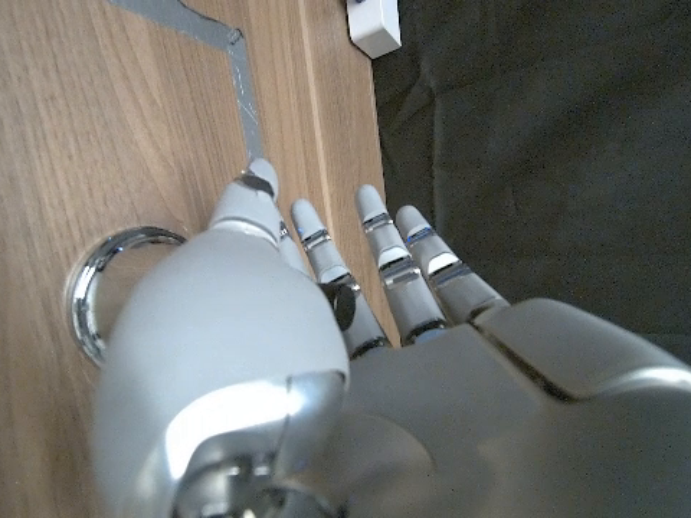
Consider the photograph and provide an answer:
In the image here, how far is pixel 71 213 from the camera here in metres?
0.143

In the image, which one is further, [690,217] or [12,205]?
[690,217]

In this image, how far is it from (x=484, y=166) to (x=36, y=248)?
43.8 cm

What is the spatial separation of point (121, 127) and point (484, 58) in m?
0.400

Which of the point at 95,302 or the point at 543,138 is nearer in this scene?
the point at 95,302

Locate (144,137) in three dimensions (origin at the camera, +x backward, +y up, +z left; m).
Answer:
(-0.176, 0.062, 0.113)

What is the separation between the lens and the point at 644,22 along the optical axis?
13.00 inches

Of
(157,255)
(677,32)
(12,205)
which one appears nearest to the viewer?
(12,205)

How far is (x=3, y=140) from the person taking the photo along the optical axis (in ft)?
0.410

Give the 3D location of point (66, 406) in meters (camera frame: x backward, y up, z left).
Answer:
(-0.138, -0.062, 0.126)

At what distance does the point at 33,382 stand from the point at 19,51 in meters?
0.129

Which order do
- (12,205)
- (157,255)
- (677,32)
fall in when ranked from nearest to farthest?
(12,205)
(157,255)
(677,32)

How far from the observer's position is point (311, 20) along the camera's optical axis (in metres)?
0.338

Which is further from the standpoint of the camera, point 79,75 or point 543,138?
point 543,138

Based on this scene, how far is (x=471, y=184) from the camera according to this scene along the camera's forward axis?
17.14 inches

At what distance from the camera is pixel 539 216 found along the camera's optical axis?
404mm

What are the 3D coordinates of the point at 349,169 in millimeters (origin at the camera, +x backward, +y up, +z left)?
(-397, 101, -4)

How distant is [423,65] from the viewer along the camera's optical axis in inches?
17.08

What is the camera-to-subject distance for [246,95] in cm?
24.8

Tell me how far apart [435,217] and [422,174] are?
5.9 cm

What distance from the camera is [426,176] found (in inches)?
18.15

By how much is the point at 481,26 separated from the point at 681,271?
0.330m

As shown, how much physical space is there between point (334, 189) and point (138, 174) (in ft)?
0.713
